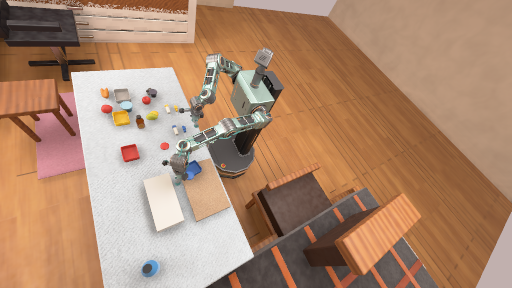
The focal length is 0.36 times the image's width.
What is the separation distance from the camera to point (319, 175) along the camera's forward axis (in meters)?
2.765

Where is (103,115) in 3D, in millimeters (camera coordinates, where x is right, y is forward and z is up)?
(-1021, 1295, 191)

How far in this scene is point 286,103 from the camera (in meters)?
3.364

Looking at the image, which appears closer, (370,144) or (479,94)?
(370,144)

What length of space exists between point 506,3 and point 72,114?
22.758 ft

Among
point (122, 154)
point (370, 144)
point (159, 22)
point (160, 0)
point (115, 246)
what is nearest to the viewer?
point (115, 246)

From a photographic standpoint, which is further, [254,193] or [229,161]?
[229,161]

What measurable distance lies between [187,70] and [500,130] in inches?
239.12

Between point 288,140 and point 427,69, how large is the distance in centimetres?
426.0

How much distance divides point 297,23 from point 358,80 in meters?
2.287

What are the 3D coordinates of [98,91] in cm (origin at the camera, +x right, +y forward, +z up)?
(-112.0, 137.4, 37.3)

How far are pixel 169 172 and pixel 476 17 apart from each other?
607.3 centimetres

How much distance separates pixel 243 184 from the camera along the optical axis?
232.6cm

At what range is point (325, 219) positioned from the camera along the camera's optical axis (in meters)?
1.617

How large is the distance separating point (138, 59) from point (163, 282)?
296.3 cm

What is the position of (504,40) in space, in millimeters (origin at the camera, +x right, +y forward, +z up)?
(4575, 3560, 1906)

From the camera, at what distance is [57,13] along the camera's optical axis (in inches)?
81.96

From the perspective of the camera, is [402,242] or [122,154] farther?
[402,242]

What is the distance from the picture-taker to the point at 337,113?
3685 millimetres

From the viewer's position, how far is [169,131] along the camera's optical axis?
1387mm

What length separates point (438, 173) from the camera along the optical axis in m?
3.705

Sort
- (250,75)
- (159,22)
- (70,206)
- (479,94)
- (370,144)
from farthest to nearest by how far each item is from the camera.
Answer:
(479,94) → (370,144) → (159,22) → (70,206) → (250,75)

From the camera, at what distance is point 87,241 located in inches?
63.75
